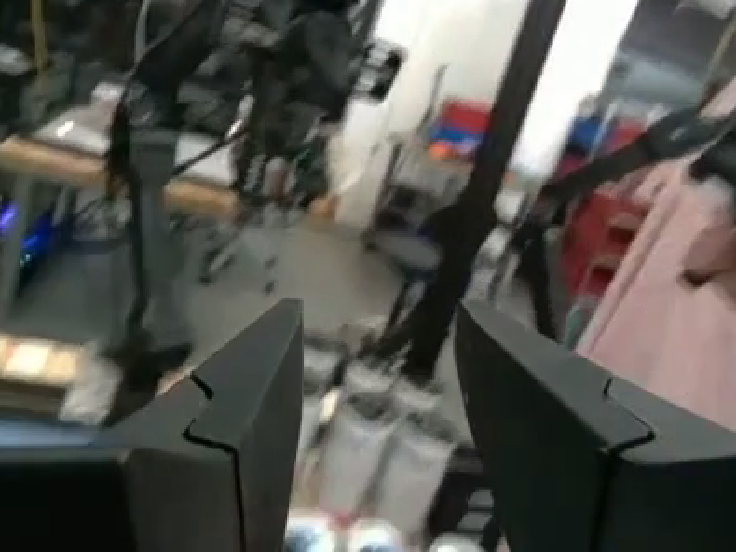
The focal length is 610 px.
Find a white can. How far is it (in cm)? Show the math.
Pixel: (362, 424)
Opposite edges: (324, 442), (379, 464)
Size in the image = √((379 − 324)² + (464 − 442)²) = 59 px
Physical size ≈ 6.2 cm
Distance from the camera = focal length × physical size / size in the image = 610 × 6.2 / 59 = 64.1 cm
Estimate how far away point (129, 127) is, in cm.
75.0
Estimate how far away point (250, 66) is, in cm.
56.4
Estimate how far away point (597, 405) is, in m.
0.07
